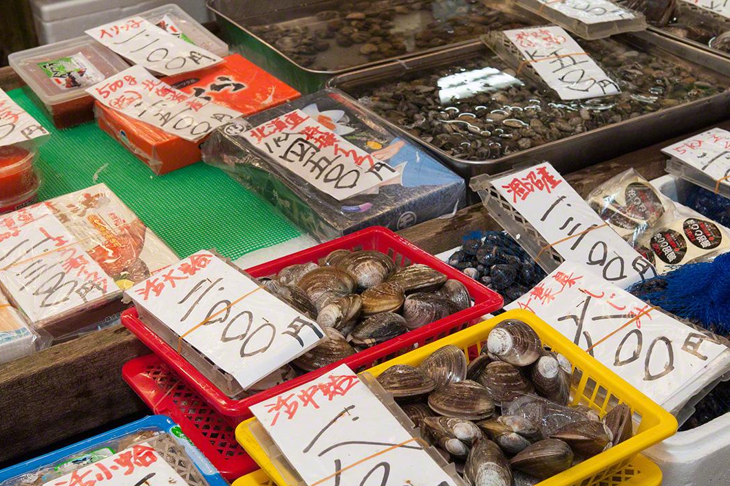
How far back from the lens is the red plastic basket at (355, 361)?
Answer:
approximately 1.31m
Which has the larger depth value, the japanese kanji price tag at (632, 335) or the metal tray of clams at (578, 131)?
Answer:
the metal tray of clams
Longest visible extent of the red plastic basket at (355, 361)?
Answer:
approximately 0.33m
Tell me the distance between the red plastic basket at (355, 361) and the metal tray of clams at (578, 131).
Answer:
approximately 0.61m
